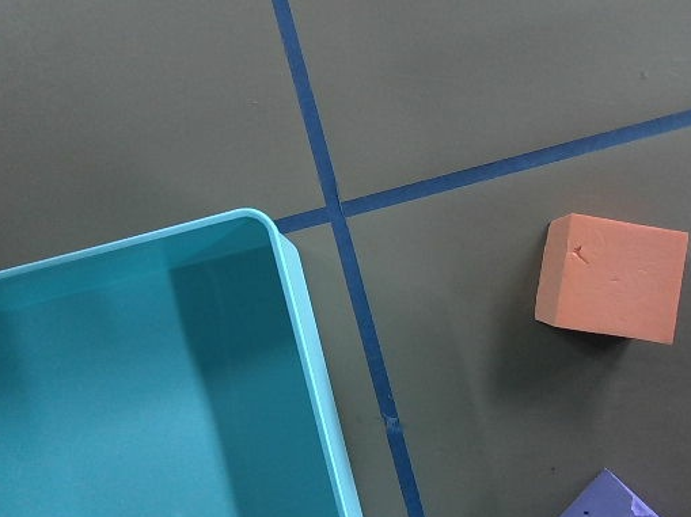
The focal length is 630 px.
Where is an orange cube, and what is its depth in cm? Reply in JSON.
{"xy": [614, 278], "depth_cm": 33.3}
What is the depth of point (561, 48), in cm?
39.3
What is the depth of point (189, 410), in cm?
38.9
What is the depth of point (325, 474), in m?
0.39
